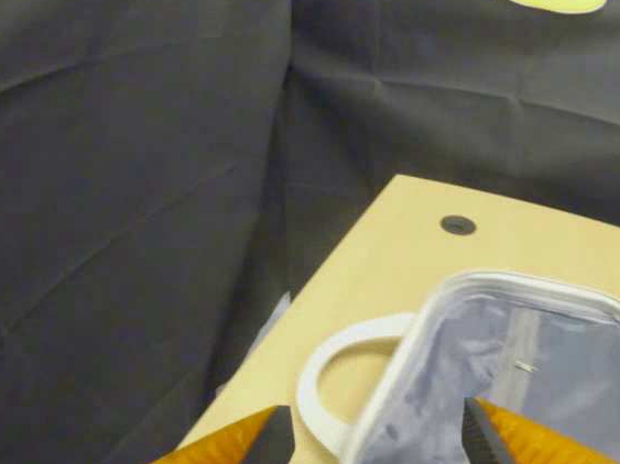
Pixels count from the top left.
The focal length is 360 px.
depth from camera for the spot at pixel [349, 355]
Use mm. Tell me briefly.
Looks like 341 mm.
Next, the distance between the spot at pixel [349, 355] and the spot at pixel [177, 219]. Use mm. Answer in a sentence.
I get 624 mm.
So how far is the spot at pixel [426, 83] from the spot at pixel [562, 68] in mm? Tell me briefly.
roughly 359 mm
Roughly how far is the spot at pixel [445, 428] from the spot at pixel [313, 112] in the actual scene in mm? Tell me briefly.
Straight line: 1008 mm.
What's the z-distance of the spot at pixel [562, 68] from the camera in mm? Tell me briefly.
About 608 mm from the camera.
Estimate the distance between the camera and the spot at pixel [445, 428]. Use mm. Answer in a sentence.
The spot at pixel [445, 428] sits about 217 mm away.
